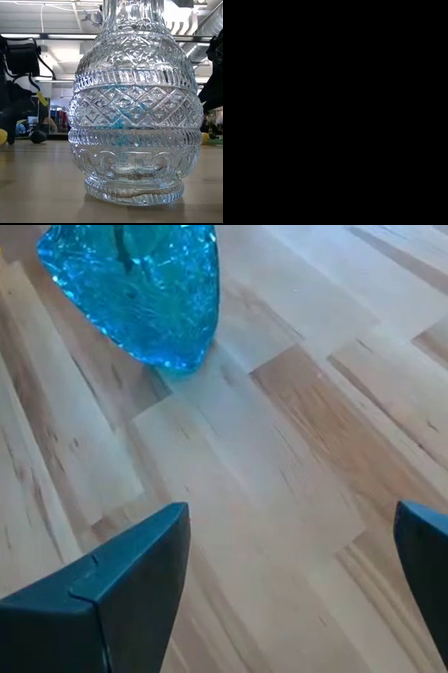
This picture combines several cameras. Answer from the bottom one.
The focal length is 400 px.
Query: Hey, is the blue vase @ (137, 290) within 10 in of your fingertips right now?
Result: Yes.
